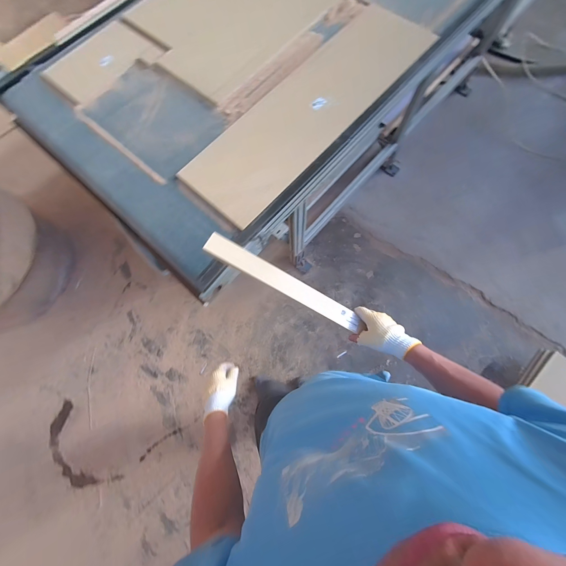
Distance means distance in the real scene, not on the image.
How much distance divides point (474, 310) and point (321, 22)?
162.3cm

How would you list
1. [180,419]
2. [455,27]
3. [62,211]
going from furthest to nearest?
[62,211]
[180,419]
[455,27]

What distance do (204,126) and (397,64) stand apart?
844mm

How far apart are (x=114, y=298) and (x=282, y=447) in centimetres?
160.7

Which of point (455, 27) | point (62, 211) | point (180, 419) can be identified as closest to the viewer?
point (455, 27)

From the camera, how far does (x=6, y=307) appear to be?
4.539 feet

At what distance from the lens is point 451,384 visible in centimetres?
49.3

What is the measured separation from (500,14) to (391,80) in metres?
1.122

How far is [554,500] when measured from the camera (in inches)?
6.87

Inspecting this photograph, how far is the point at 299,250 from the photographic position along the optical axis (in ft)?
4.772

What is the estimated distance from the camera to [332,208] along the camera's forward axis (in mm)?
1485

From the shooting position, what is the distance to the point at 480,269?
1.648 m

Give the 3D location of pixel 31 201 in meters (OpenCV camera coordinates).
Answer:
(-1.474, -0.475, 1.504)

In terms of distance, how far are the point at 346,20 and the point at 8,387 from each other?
254.4cm

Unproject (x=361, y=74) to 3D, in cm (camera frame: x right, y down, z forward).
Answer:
(33.8, -89.9, 111.1)

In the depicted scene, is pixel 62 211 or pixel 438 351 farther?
pixel 62 211

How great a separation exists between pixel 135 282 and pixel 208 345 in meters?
0.647

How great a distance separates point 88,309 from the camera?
1.609 m

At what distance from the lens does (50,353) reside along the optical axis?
1526 millimetres

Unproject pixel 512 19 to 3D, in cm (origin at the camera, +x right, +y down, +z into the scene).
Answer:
(155.6, -178.9, 174.4)

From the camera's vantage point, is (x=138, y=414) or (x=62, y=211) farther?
(x=62, y=211)

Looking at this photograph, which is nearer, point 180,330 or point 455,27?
point 455,27

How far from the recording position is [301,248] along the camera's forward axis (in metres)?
1.441
